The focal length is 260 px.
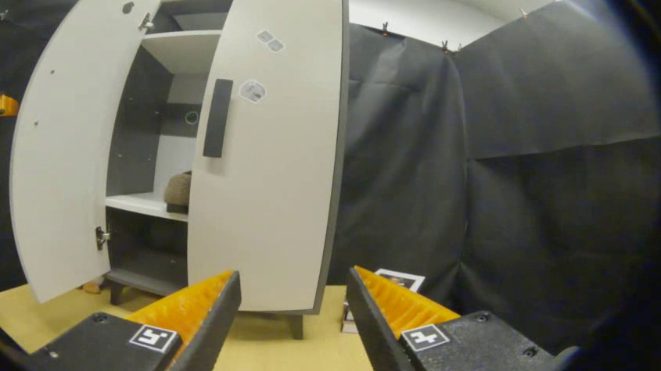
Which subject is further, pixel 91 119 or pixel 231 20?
pixel 231 20

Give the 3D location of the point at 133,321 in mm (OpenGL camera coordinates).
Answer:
(-79, -68, -65)

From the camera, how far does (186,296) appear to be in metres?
0.10

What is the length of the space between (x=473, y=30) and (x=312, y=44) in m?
1.50

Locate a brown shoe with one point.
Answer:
[177, 188]

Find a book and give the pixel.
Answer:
(397, 278)

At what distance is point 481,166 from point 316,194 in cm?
93.0

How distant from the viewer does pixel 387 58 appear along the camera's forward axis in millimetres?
1085

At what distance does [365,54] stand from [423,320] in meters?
1.26

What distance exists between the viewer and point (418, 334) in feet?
0.24

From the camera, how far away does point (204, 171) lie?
0.40 m

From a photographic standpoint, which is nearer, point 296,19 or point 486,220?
point 296,19

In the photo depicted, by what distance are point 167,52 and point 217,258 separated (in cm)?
59.6

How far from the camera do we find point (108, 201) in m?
0.38

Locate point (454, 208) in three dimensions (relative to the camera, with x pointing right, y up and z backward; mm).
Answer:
(595, -126, -1093)

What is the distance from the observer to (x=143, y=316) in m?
0.07

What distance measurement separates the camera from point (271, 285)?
437 millimetres

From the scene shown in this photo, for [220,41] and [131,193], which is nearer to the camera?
[220,41]

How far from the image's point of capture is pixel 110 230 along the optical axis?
397 mm
